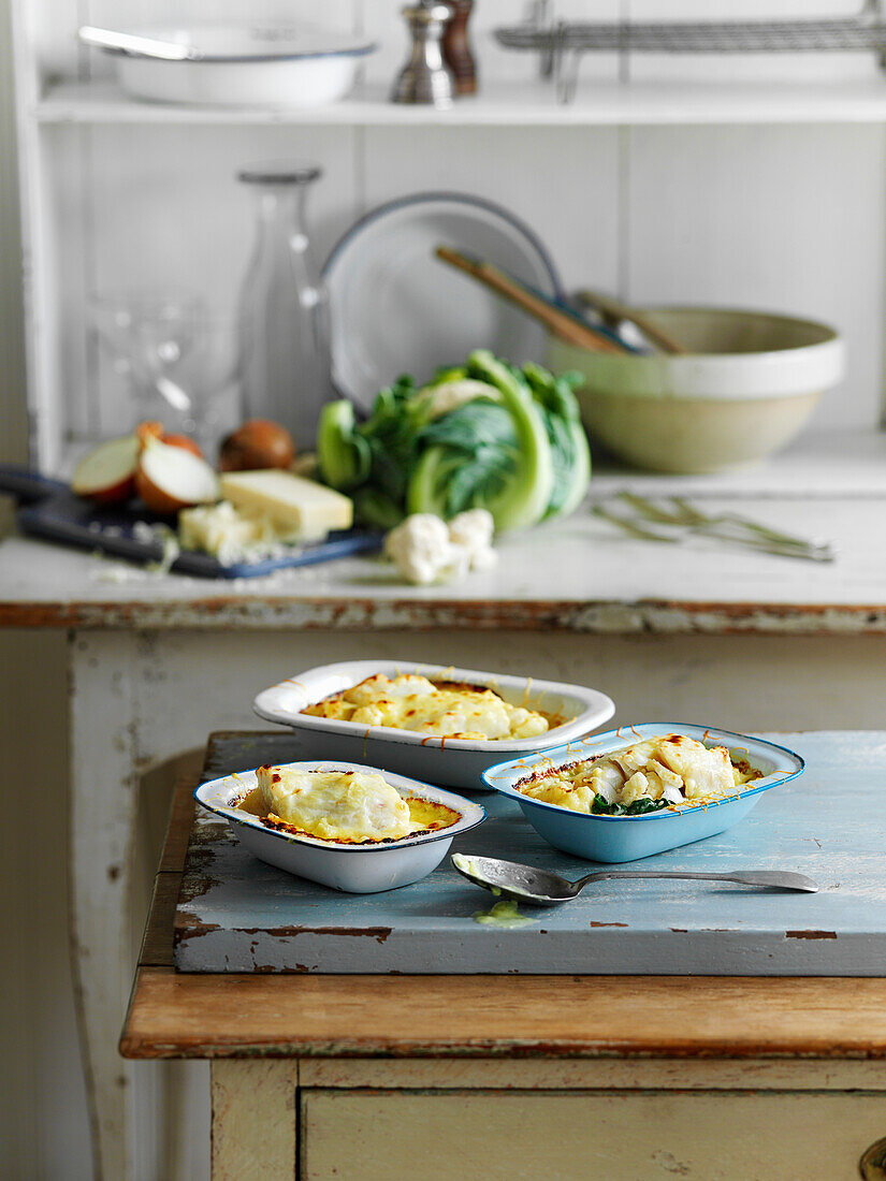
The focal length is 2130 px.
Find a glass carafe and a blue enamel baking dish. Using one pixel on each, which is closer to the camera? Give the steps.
Glass carafe: pixel (285, 307), depth ≈ 200.8 cm
Blue enamel baking dish: pixel (651, 824), depth ≈ 118.2 cm
Depths: 118.2 < 200.8
Closer to the camera: blue enamel baking dish
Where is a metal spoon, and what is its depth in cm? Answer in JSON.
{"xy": [564, 888], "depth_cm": 116.3}
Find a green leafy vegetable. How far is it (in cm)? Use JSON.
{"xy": [462, 447], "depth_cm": 178.6}
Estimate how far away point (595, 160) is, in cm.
213.2
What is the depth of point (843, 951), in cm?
114.5
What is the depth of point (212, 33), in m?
2.026
